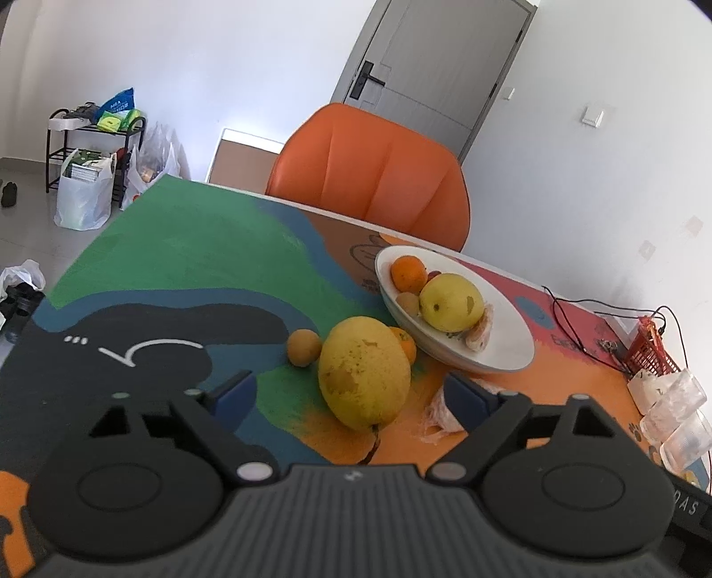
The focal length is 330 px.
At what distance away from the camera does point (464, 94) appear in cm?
160.9

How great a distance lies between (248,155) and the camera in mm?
1586

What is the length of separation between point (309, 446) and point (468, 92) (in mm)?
2047

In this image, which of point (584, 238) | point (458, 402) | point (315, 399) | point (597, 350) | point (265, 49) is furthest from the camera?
point (265, 49)

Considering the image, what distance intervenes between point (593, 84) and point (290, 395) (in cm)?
162.5

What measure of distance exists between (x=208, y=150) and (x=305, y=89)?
2.096 ft

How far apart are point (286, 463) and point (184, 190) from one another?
0.373 metres

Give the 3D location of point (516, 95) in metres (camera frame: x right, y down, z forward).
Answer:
(0.915, -1.109, 1.413)

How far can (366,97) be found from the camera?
1577 mm

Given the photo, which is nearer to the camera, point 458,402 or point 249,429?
point 458,402

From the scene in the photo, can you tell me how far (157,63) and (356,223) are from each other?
5.664ft

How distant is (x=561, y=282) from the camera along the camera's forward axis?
3.463 ft

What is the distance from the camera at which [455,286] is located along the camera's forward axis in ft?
1.009

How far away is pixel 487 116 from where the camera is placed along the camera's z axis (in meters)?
1.662

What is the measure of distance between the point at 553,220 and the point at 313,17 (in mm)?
1531

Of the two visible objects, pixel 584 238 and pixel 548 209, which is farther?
pixel 548 209

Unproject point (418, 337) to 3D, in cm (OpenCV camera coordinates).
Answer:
(5.8, 3.5, 27.7)

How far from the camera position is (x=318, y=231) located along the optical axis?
43.5cm

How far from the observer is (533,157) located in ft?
4.202

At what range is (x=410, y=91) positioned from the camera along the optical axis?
1.576 metres

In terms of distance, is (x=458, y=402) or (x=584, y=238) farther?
(x=584, y=238)

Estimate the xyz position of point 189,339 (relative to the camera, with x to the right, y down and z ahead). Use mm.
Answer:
(-116, 31, 215)

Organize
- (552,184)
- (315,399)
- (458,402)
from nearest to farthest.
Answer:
(458,402) < (315,399) < (552,184)
